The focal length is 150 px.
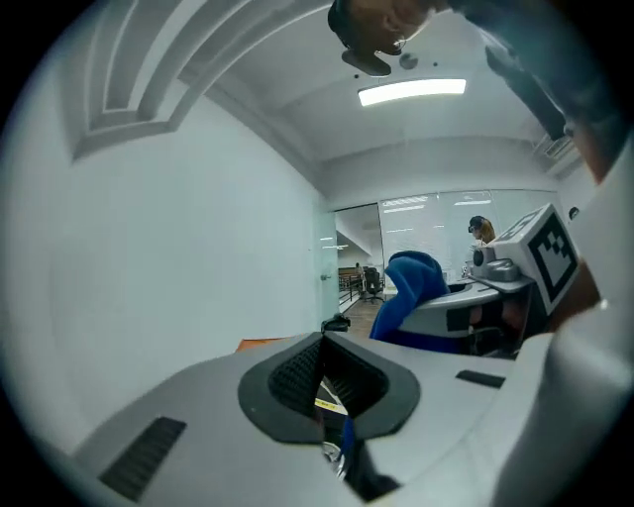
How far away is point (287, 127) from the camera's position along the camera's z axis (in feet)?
5.643

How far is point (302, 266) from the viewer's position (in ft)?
5.905

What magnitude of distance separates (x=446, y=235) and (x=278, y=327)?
2.614 m

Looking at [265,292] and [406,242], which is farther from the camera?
[406,242]

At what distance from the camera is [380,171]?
7.494 ft

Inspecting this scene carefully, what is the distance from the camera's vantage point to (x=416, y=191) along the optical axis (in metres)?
2.071

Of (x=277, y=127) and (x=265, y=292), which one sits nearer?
(x=265, y=292)

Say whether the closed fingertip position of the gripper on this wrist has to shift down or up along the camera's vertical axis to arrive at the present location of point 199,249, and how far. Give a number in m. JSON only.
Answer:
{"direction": "up", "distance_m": 0.094}

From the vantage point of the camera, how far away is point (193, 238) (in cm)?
74.7

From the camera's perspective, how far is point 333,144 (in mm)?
2211

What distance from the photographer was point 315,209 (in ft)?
7.452

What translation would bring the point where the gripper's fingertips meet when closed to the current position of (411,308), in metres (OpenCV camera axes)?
(0.069, -0.010, -0.001)

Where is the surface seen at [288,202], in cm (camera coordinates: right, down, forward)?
(-35.0, -62.9, 168.8)

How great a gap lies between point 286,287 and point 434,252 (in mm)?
2179

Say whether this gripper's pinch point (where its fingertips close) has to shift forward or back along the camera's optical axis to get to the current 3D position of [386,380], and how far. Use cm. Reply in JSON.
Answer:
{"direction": "back", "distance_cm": 6.2}

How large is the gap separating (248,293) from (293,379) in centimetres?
116.6

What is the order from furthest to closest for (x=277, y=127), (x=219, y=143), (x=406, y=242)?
1. (x=406, y=242)
2. (x=277, y=127)
3. (x=219, y=143)

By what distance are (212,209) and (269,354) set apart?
112.5 cm

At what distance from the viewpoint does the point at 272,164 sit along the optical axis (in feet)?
4.820

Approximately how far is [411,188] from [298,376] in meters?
2.805

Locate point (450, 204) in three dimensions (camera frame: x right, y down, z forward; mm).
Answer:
(2102, -820, 1861)

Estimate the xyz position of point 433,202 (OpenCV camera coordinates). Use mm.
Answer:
(1866, -867, 2004)

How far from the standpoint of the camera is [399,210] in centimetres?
228.4

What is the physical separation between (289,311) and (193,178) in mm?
1423

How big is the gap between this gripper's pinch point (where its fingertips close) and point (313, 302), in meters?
1.878

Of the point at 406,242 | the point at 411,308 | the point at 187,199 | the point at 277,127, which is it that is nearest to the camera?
the point at 411,308

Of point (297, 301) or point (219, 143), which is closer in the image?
point (219, 143)
